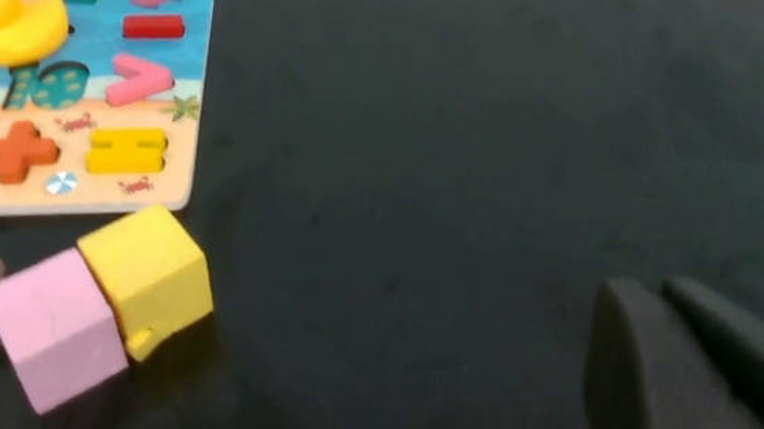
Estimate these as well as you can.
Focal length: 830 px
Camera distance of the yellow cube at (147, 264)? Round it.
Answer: 0.29m
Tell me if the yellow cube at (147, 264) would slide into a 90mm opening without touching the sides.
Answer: yes
